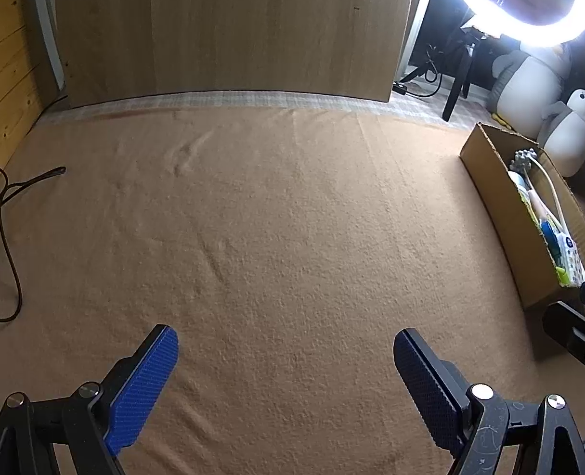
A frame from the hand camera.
(1) So how far away from us is the point at (169, 79) in this picture, in centimeters?
Solution: 38.9
(2) In terms of distance to the camera, which is greater: the point at (131, 175) or the point at (118, 66)?
Solution: point at (118, 66)
(3) Tell me: the point at (352, 235) or the point at (97, 377), which is nearer the camera?
Solution: point at (97, 377)
